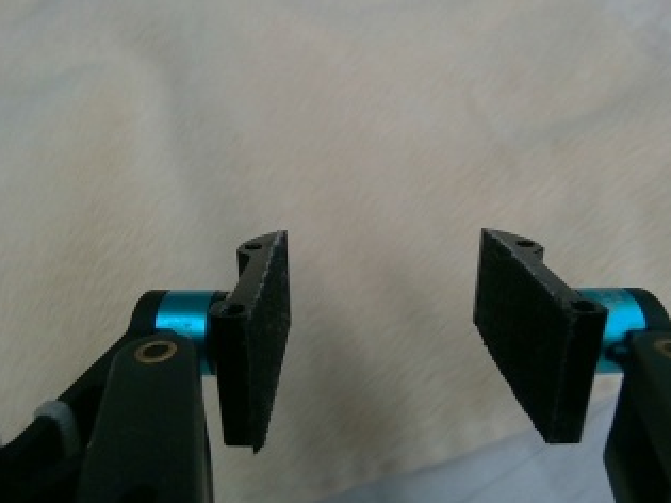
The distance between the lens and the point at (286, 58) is 0.214 m.
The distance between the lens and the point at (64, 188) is 0.180 m.
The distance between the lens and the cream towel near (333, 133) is 0.188 m.
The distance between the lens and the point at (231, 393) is 0.073 m.
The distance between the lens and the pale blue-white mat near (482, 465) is 0.124 m.
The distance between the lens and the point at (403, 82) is 0.202 m.
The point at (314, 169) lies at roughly 0.179 m from the camera.
